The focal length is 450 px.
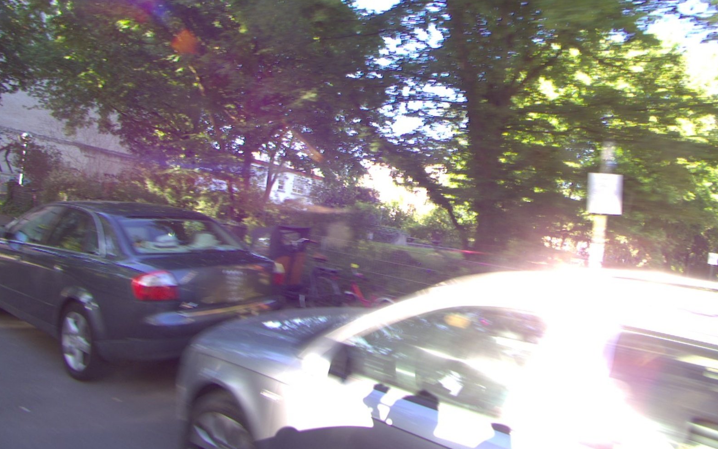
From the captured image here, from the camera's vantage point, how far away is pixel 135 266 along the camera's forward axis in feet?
12.4

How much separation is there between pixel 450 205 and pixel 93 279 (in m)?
6.63

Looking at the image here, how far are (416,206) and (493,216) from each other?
6056 cm

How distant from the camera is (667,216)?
6437mm

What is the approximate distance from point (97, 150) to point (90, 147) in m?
0.45

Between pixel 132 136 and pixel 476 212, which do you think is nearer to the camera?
pixel 476 212

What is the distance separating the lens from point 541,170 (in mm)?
7860

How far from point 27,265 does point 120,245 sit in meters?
1.22

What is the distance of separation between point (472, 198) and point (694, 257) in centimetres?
5147

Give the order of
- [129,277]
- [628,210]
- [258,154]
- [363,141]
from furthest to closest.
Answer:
[258,154] > [363,141] > [628,210] > [129,277]

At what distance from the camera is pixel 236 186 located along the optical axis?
13.1 m

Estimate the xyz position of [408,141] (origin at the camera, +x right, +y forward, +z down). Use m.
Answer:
(1.16, 10.34, -1.84)

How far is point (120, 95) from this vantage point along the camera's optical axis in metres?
15.0

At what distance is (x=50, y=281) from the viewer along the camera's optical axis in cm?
424

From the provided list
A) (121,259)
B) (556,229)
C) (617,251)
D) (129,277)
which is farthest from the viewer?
(556,229)

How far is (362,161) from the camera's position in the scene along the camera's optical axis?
13643 mm

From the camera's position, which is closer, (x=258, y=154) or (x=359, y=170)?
(x=258, y=154)

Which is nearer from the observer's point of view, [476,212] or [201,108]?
[476,212]

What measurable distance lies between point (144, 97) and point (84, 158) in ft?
53.8

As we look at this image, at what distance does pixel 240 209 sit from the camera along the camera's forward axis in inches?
492

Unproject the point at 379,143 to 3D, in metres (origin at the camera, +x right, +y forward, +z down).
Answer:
(0.46, 9.50, -1.64)

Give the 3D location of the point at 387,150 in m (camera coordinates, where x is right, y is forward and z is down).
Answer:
(0.62, 9.57, -1.52)

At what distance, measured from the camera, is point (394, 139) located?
9.71 meters
